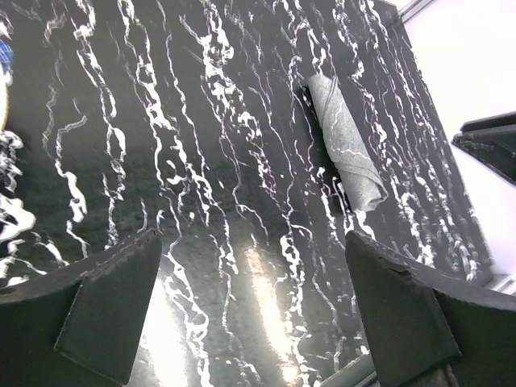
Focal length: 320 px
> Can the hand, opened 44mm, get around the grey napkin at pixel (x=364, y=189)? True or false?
False
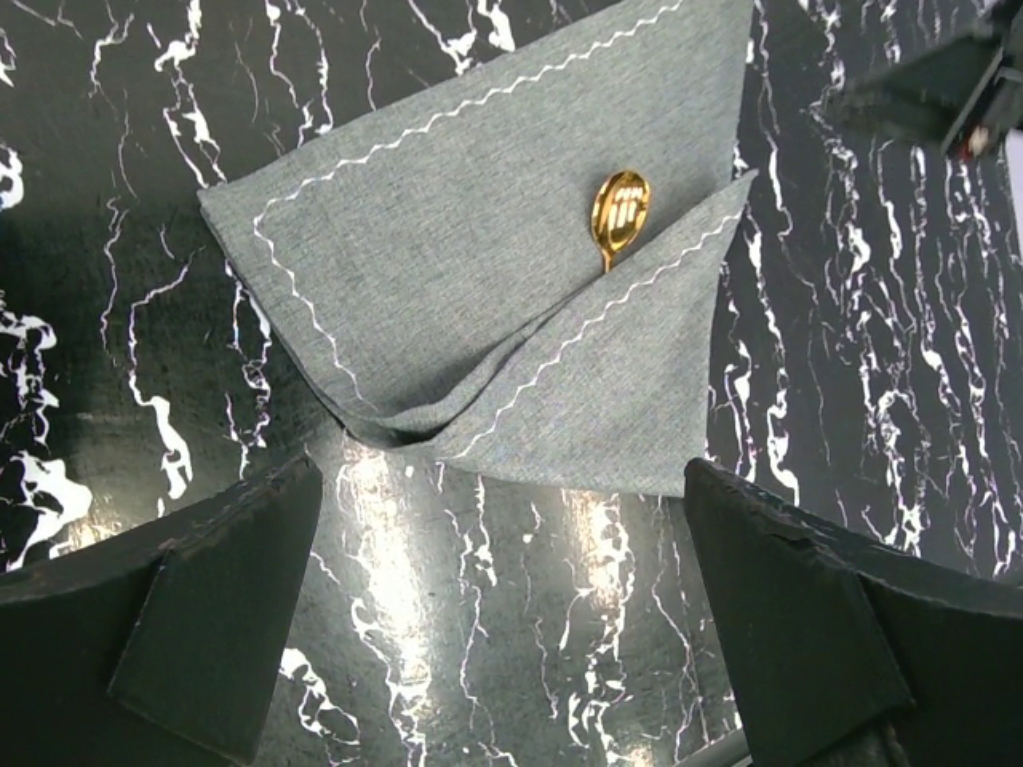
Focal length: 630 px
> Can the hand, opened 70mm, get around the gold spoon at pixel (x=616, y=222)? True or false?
True
